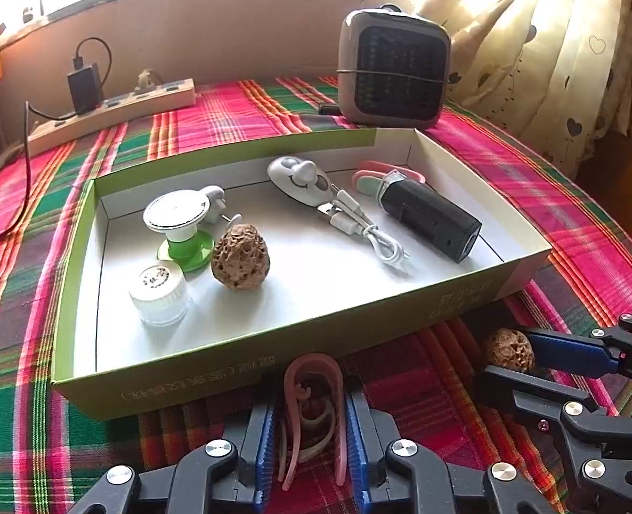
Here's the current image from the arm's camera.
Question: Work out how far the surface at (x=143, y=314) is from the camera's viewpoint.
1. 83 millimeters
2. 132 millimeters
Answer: 2

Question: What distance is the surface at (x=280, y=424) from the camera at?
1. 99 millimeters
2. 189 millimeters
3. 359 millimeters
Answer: 1

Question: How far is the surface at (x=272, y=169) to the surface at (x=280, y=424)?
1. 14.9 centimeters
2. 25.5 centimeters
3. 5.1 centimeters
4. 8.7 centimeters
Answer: 1

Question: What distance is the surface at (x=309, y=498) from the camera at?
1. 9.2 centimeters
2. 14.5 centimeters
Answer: 1

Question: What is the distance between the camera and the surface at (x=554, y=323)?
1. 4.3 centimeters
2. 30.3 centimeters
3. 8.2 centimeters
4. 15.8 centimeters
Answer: 4

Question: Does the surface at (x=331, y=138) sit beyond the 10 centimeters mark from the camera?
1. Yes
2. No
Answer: 1

